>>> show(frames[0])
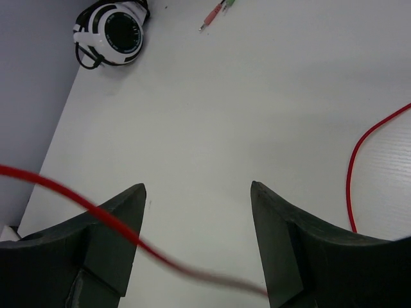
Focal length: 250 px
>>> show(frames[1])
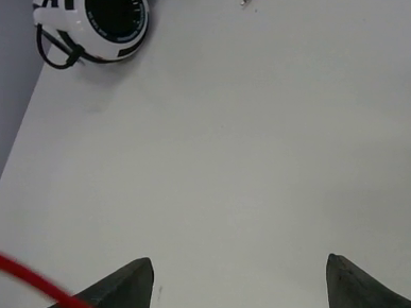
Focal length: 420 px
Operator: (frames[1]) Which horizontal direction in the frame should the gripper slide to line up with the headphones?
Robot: left
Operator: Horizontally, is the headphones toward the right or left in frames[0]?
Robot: left
